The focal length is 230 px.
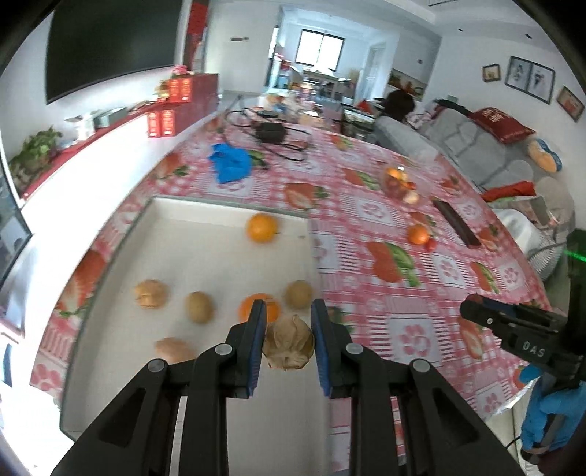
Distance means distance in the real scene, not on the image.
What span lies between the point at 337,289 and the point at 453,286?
0.214 metres

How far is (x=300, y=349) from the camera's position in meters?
0.097

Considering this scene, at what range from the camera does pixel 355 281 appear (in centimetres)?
26.1

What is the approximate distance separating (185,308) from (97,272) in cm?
11.6

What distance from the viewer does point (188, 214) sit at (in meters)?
0.268

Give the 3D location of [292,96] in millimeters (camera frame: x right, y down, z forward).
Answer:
(28, -887, 1085)

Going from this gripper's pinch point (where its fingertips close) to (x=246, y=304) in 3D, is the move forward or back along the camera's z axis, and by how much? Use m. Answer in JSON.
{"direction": "forward", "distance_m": 0.053}

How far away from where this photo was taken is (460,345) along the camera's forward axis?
8.39 inches

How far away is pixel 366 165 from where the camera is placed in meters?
0.532

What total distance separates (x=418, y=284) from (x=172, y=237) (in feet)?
1.088

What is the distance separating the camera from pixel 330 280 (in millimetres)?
255

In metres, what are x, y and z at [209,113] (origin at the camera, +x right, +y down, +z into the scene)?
(-1.005, -1.754, 2.394)

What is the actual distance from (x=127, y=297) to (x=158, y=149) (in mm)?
1912

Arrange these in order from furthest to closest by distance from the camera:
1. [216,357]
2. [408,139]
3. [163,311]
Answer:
[408,139] → [163,311] → [216,357]

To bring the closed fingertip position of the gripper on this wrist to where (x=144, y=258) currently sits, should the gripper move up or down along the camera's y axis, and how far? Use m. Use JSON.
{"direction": "up", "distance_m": 0.025}

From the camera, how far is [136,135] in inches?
60.33

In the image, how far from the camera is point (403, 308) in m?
0.244

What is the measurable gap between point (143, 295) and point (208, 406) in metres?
0.160

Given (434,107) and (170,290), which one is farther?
(434,107)

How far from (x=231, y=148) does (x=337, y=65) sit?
627.9cm

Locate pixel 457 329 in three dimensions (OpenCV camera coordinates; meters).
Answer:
(0.236, 0.110, 0.230)

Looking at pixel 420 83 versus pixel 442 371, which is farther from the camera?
pixel 420 83

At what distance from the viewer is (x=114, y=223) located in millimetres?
216

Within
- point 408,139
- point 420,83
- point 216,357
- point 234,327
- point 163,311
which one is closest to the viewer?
point 216,357

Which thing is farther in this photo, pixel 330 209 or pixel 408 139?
pixel 408 139

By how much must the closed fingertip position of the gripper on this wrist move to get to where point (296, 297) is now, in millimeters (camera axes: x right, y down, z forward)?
(9, 10, 77)

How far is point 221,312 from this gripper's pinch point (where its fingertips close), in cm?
9.6
